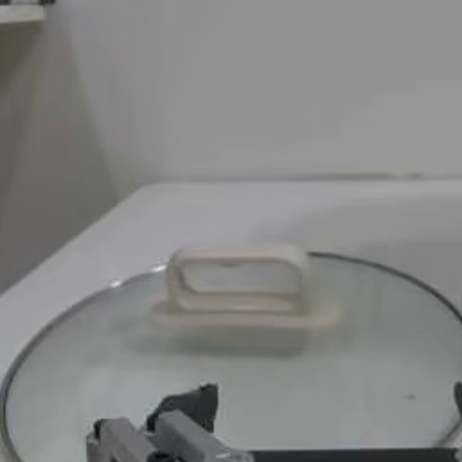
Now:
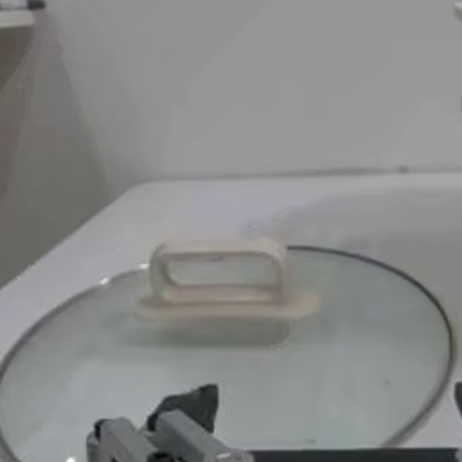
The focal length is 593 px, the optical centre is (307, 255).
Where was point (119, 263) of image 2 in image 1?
[131, 265]
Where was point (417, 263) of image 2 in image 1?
[436, 272]
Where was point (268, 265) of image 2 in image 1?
[289, 272]
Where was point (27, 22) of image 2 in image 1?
[37, 17]
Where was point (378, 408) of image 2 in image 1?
[403, 425]
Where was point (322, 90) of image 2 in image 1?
[336, 93]
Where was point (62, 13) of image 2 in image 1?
[71, 9]
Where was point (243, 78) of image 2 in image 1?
[256, 79]
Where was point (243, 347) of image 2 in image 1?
[260, 357]
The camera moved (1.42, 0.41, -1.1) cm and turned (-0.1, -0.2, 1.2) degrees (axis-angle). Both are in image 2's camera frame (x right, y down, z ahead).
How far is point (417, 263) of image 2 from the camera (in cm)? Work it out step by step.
In image 1: (436, 272)
Lens distortion: small
With the camera's turn undone = (436, 272) rotated by (0.1, 0.2, -1.2) degrees = (438, 268)
Parallax in x = 438 - 417 = 21 px
Pixels from centre = 438 - 307 = 131 px
Depth = (focal length × move right - pixels from centre × move ahead) / parallax = (593 × 1.42 - 131 × (-1.1)) / 21 = (842.06 - (-144.1)) / 21 = 986.16 / 21 = 47.0 cm
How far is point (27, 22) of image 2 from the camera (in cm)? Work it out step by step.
In image 1: (37, 17)
Lens distortion: small
With the camera's turn undone = (37, 17) rotated by (0.1, 0.2, -1.2) degrees = (34, 22)
Parallax in x = 34 - 27 = 7 px, too small to triangulate
Depth by eye ≈ 66.4 cm
